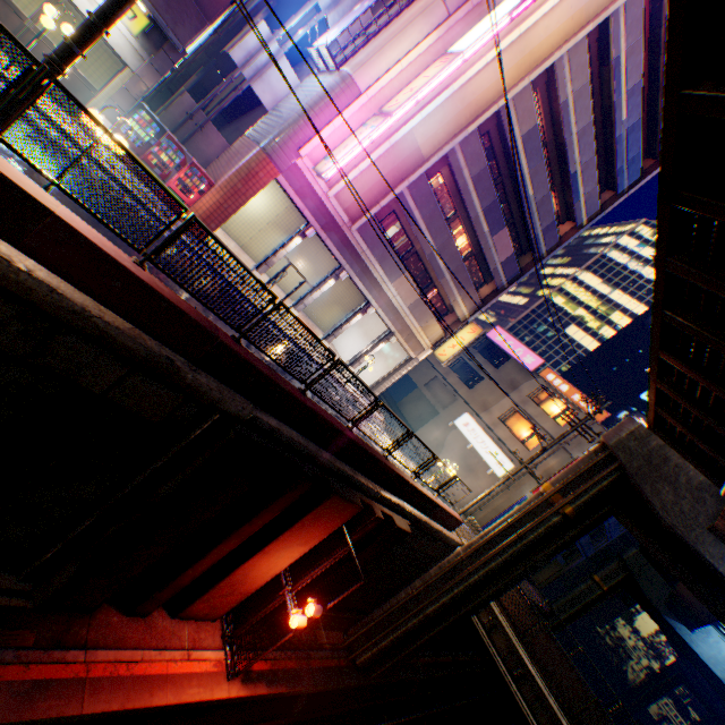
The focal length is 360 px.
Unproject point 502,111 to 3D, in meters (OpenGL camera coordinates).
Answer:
(6.63, 11.90, -17.19)

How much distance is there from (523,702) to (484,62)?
27.0 m

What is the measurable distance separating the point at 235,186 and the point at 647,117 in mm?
24928

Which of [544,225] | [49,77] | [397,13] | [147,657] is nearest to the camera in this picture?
[49,77]

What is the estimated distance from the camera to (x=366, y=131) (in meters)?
14.4

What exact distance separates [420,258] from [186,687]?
820 inches

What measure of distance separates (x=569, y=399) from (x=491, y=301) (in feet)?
35.3

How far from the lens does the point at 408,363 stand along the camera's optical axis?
2480 cm

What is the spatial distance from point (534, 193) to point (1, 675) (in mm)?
26485

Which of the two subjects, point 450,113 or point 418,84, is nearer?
point 418,84

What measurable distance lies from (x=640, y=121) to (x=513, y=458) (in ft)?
74.0

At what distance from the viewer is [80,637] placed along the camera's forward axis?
27.0 ft

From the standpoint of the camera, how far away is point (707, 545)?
11.5 meters

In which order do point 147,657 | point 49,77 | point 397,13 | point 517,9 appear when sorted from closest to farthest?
point 49,77 < point 147,657 < point 517,9 < point 397,13

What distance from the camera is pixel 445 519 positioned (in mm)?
16188

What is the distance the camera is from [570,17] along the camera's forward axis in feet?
52.9

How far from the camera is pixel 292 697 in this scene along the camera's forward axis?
12.5m

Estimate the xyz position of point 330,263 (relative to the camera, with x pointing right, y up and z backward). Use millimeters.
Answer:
(-2367, 7267, -26578)

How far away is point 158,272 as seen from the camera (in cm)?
1005

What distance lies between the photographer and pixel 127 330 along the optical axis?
6.07 meters

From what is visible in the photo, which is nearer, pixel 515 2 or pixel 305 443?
pixel 305 443

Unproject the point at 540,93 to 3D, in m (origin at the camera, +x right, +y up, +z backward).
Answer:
(9.26, 13.96, -18.81)

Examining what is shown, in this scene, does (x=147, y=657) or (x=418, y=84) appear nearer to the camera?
(x=147, y=657)
